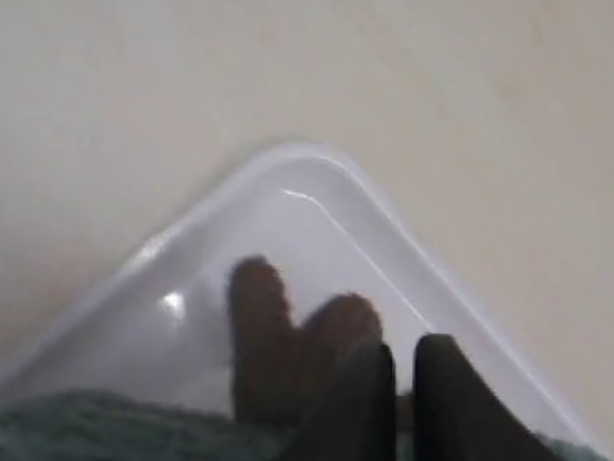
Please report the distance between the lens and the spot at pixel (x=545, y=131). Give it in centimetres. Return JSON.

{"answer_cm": 32.1}

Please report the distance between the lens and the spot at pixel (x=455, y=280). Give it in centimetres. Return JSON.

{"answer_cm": 29.9}

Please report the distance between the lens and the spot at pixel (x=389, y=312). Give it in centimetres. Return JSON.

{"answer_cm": 29.6}

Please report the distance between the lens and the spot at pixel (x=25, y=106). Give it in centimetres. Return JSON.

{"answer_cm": 27.4}

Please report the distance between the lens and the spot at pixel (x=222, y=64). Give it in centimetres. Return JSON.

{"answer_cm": 29.1}

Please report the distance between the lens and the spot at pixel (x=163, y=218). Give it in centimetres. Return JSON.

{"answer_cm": 28.0}

